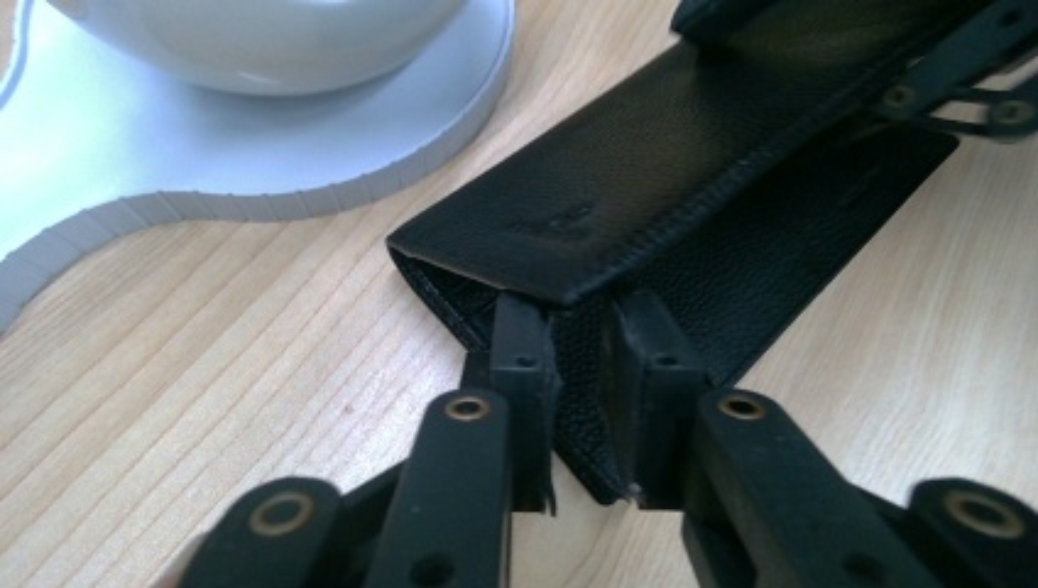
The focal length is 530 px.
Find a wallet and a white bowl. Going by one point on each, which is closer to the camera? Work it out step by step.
Wallet: pixel (708, 189), depth ≈ 10.0 cm
White bowl: pixel (272, 47), depth ≈ 12.6 cm
Comparison: 10.0 < 12.6
Closer to the camera: wallet
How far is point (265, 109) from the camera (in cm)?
17.3
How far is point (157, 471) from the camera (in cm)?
14.1
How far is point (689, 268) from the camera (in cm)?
16.9
